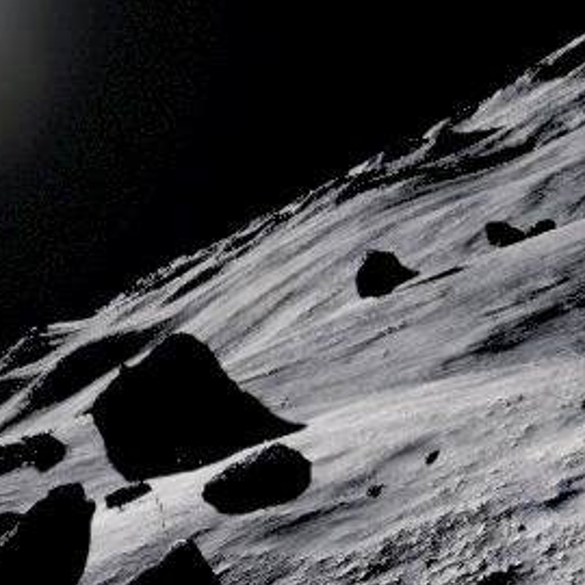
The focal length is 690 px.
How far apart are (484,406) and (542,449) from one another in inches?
88.5

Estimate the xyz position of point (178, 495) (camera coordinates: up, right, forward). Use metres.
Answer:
(-2.82, -1.54, 9.56)

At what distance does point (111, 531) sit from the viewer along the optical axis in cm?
897

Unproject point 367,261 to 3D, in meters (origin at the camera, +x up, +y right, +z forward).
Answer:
(1.40, 3.74, 33.87)

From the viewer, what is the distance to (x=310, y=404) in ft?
49.3

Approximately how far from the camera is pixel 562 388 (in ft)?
27.7

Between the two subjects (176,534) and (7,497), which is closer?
(176,534)

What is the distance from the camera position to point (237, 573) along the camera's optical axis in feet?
20.3

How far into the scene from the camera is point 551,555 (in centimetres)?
417

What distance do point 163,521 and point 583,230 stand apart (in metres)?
19.9

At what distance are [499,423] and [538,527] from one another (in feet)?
10.7

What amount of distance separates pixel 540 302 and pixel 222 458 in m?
9.51

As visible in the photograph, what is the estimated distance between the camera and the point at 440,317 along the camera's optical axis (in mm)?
19674

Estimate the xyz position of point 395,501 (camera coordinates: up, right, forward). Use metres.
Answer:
(-2.07, 1.02, 6.57)

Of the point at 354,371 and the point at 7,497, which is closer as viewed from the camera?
the point at 7,497

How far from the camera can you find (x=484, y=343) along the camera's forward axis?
48.5 ft

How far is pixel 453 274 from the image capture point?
88.9ft

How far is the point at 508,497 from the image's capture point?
18.2ft

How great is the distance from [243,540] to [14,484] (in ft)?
32.8

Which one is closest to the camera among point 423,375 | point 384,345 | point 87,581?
point 87,581

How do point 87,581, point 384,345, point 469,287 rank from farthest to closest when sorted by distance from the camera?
point 469,287
point 384,345
point 87,581

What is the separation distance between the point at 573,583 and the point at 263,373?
17.2 m

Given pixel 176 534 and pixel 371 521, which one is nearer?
pixel 371 521
